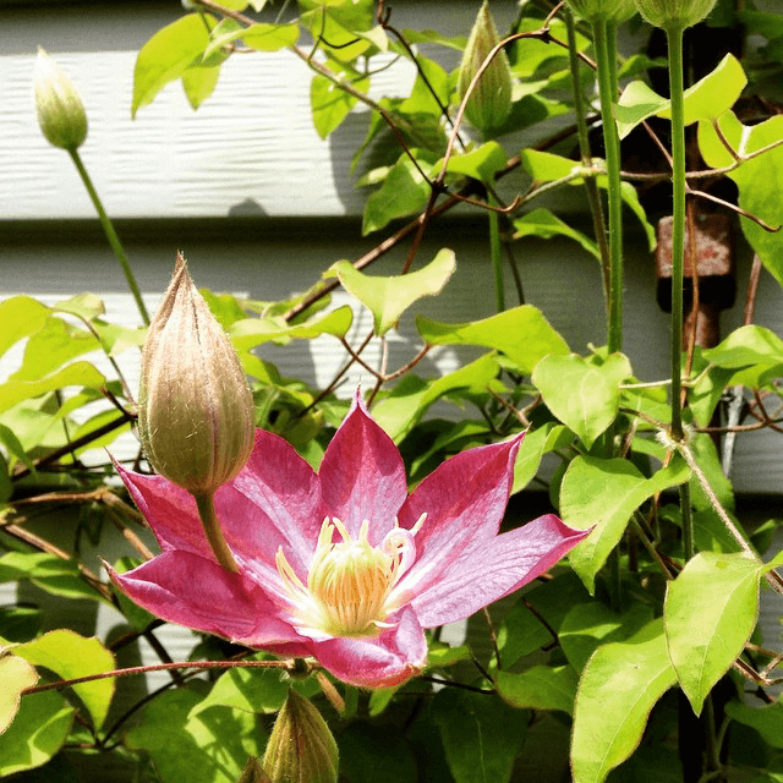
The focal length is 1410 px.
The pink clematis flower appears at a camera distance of 353mm.
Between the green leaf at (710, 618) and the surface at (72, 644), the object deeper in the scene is the surface at (72, 644).
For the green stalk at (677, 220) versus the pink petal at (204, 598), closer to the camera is the pink petal.
